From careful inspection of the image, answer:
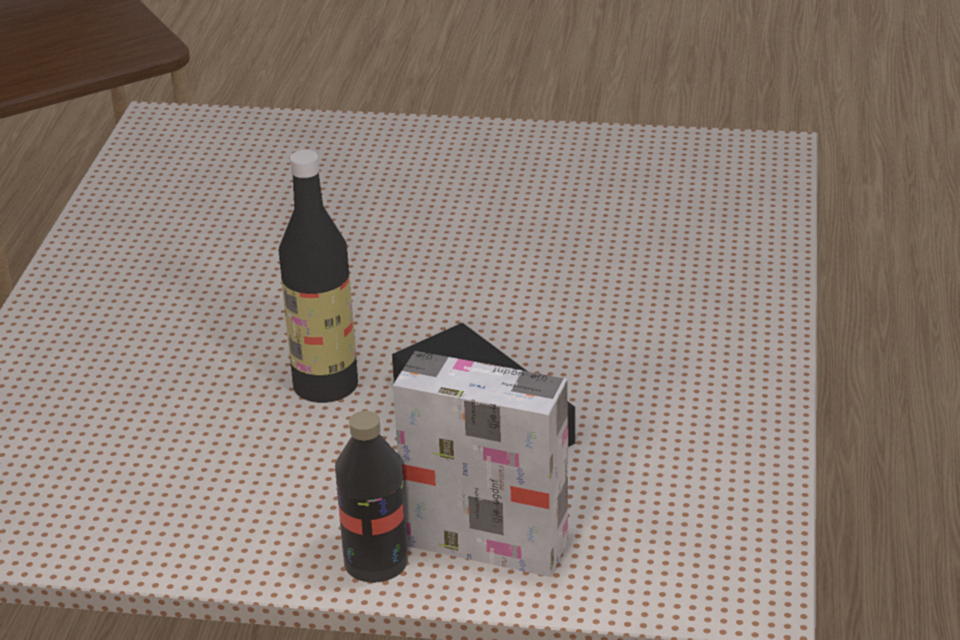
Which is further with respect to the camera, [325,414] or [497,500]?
[325,414]

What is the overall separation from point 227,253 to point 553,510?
735 millimetres

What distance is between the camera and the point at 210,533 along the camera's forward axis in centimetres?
196.5

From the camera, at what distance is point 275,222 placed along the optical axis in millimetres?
2472

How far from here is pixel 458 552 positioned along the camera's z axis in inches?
75.54

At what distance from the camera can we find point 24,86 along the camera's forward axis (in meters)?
3.236

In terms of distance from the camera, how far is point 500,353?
2.124 meters

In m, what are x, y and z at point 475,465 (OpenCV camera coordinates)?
(-0.004, 0.143, 1.844)

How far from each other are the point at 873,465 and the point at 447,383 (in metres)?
1.410

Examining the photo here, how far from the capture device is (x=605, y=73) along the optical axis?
4204 mm

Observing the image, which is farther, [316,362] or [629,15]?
[629,15]

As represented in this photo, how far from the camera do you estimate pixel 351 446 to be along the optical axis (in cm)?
182.7

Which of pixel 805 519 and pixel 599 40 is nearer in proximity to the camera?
pixel 805 519

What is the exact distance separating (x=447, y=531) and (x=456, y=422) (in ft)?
0.473

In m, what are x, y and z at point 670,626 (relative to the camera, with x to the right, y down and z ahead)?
(0.186, 0.299, 1.832)

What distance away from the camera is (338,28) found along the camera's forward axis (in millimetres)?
4432

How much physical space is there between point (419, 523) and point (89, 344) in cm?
55.9
